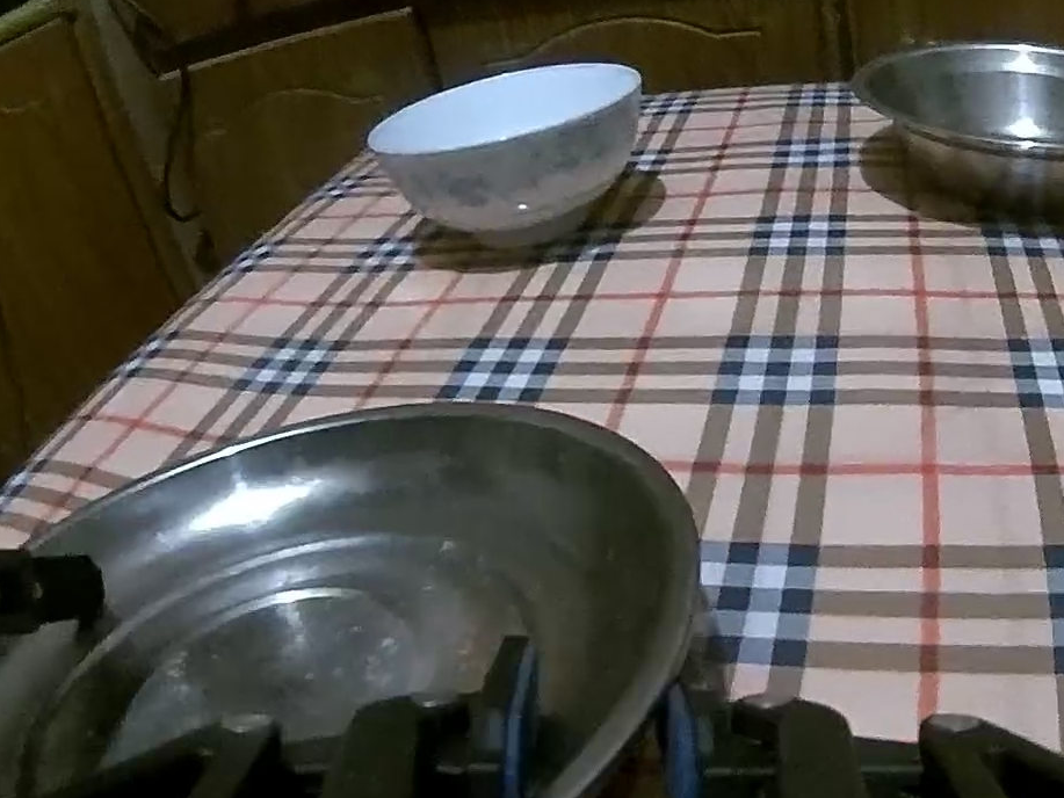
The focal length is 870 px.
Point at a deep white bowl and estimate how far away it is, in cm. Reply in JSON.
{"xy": [508, 158], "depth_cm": 33.1}
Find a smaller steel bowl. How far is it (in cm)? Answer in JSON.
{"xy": [1062, 147], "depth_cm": 29.3}
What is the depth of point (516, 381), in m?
0.310
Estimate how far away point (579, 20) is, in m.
0.696
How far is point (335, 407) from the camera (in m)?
0.321
